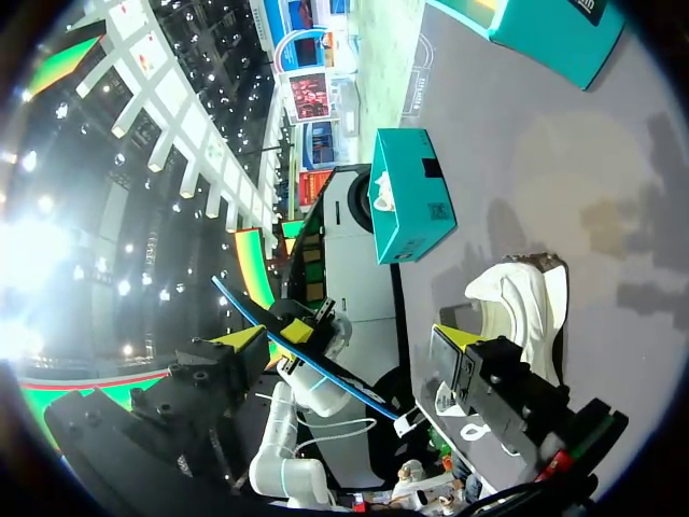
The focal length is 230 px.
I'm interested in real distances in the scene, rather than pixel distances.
From the point at 343,220 to the point at 238,320 it is 5.96 metres.
The z-distance from the camera to the point at 238,320 is 6.77 metres.
The camera sees the point at 343,220 at a depth of 2.91 metres.
The direct distance between the point at 207,142 and the point at 401,363 works out to 7.46 metres.
Measured from the camera, the closer of the point at 401,363 and the point at 252,159 is the point at 401,363.
Taking depth into account, the point at 249,249 and the point at 399,321 are 5.63 metres apart.
